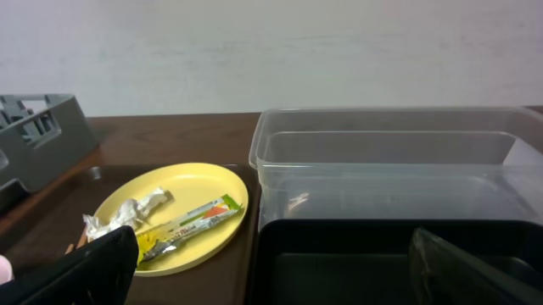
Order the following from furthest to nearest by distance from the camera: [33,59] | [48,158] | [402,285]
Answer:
[33,59]
[48,158]
[402,285]

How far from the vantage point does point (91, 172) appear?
0.432 m

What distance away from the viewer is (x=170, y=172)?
1.319 feet

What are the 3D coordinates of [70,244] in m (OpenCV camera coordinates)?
(-0.232, 0.109, 0.319)

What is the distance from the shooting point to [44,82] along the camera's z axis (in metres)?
0.625

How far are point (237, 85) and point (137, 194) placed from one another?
32.1cm

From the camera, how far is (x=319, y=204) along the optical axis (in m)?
0.284

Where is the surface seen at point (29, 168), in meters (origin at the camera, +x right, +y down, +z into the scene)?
(-0.359, 0.025, 0.408)

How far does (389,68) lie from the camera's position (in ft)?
1.820

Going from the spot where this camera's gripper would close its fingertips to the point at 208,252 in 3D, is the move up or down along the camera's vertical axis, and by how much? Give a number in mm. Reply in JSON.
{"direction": "down", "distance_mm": 70}

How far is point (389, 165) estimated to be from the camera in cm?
24.7

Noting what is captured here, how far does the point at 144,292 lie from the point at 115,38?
20.26 inches

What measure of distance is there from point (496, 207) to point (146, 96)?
64.2 centimetres

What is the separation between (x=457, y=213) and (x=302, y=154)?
0.186 metres

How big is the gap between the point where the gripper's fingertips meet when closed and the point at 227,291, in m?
0.196

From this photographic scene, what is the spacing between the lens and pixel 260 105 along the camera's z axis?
0.616 meters

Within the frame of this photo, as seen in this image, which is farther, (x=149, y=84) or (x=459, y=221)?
(x=149, y=84)

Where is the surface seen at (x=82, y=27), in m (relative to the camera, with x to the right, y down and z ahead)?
(-0.380, -0.253, 0.556)

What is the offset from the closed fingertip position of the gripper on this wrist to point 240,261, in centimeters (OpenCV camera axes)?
(-3.0, 8.1, 19.3)

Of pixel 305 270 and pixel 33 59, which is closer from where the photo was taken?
pixel 305 270

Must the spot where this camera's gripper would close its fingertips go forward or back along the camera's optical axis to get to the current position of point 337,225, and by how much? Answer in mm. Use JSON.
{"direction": "forward", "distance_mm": 180}

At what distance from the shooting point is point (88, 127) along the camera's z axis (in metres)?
0.519

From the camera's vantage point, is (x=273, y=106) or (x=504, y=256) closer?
(x=504, y=256)

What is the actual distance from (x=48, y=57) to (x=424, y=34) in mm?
779

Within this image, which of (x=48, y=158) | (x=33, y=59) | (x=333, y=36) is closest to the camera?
(x=48, y=158)

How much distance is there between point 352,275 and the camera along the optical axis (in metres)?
0.266

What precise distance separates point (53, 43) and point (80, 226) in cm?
45.7
